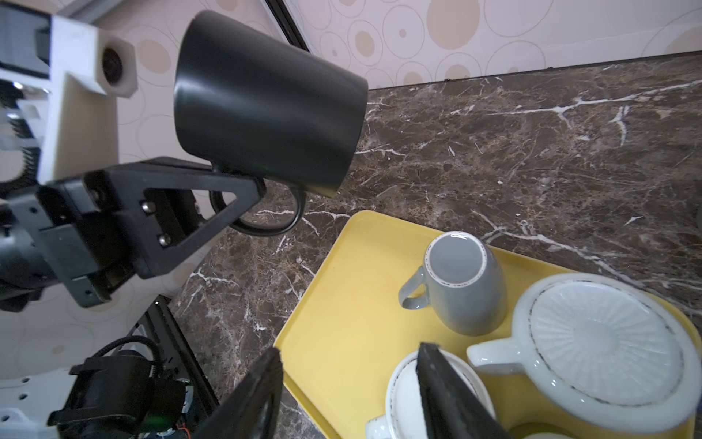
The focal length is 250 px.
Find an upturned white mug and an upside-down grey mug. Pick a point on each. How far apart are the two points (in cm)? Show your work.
Upturned white mug: at (406, 395), depth: about 20.0 cm
Upside-down grey mug: at (463, 281), depth: about 20.6 cm
Difference in the image plane: about 9.9 cm
Depth difference = 20.6 - 20.0 = 0.6 cm
Distance = sqrt(difference in the image plane^2 + depth difference^2) = sqrt(9.9^2 + 0.6^2) = 9.9 cm
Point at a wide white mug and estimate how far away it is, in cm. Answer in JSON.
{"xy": [608, 349], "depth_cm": 15.8}
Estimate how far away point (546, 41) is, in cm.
43.4
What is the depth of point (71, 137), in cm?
13.7
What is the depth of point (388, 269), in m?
0.359
